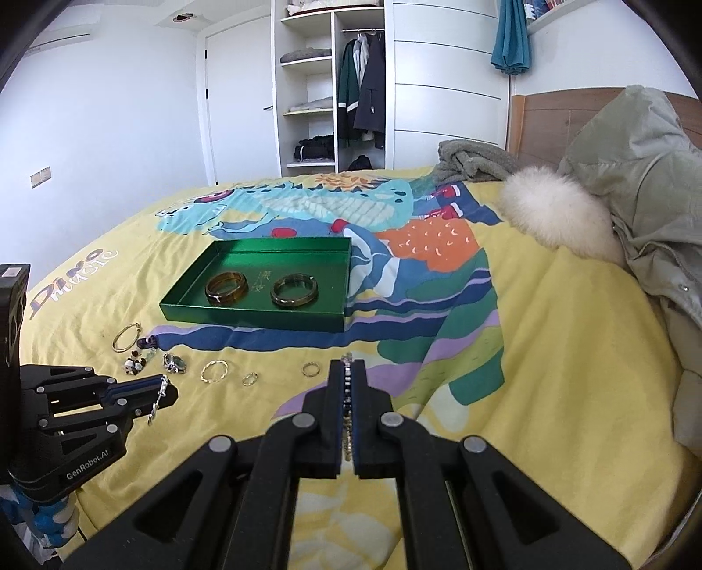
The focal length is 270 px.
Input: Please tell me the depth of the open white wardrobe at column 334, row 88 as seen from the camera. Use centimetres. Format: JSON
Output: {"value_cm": 131.5}
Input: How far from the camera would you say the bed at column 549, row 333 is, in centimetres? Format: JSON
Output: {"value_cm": 18.5}
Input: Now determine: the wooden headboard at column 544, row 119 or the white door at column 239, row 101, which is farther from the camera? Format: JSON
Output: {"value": "white door"}
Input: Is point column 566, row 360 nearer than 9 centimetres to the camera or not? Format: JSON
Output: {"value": false}
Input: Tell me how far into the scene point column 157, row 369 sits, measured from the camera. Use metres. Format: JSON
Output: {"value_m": 0.301}
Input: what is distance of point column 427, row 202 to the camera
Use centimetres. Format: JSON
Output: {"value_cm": 73.0}
